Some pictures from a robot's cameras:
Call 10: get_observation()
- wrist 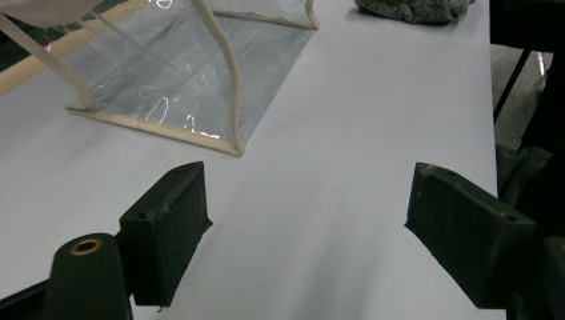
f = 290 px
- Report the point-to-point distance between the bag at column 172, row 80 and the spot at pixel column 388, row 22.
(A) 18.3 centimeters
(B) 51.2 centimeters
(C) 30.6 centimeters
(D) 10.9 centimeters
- C
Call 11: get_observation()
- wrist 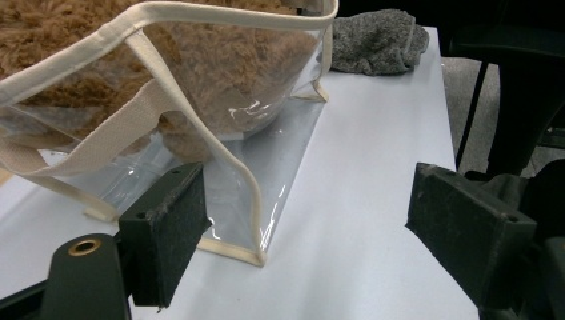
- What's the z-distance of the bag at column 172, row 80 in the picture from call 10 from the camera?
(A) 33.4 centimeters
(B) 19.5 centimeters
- A
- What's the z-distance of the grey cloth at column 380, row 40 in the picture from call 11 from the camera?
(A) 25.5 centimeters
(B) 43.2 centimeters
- B
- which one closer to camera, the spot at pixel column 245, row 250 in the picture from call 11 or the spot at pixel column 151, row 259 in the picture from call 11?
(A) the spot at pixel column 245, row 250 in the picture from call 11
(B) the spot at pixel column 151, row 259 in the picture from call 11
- B
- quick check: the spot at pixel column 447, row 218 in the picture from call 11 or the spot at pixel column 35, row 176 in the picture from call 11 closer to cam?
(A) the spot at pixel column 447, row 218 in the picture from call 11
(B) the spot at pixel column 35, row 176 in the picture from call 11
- A
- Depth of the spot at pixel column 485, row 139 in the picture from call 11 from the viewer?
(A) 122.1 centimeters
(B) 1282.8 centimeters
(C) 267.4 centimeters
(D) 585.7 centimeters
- A
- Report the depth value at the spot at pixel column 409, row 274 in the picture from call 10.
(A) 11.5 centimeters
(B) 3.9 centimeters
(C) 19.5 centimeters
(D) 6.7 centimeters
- C
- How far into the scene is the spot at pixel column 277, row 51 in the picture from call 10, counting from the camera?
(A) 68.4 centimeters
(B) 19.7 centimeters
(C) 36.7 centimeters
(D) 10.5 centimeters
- C
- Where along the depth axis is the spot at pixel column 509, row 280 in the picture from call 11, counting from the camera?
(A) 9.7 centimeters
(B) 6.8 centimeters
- B
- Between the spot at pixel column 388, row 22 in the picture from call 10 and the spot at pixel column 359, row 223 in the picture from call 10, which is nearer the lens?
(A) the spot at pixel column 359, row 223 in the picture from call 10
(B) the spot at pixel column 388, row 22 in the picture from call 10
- A
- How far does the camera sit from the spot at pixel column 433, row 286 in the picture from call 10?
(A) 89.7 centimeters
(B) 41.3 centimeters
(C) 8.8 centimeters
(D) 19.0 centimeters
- D
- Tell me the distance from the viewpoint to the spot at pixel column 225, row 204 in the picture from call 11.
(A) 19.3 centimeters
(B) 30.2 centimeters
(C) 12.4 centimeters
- B
